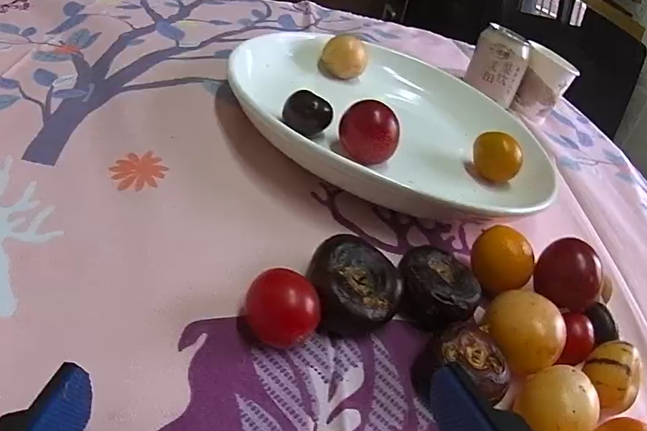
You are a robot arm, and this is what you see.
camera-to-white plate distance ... 13.0 inches
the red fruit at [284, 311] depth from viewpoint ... 6.3 inches
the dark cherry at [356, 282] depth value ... 7.1 inches
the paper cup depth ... 15.6 inches
